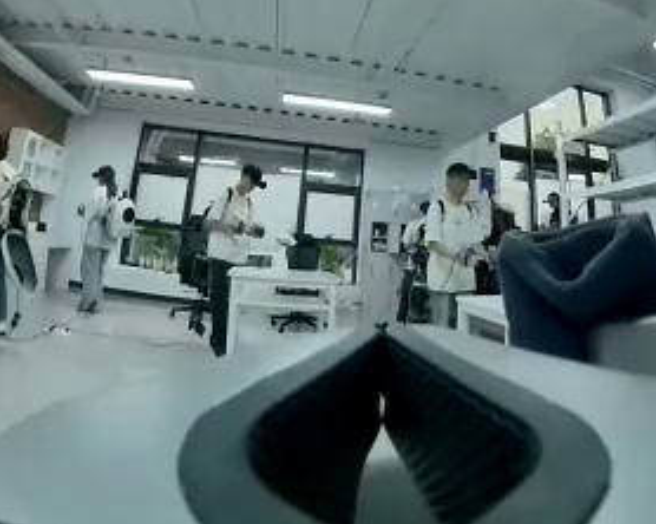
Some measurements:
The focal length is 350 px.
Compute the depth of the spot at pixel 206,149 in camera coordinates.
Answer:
About 4.74 meters
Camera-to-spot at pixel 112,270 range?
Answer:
About 4.87 meters
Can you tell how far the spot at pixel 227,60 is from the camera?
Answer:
About 3.10 meters
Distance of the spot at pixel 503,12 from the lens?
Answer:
About 2.08 meters
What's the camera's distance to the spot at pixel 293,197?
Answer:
About 4.96 meters
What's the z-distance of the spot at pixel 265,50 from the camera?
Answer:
About 3.12 meters
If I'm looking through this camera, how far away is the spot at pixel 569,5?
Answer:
About 1.81 meters
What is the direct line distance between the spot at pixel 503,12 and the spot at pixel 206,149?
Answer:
About 4.11 meters
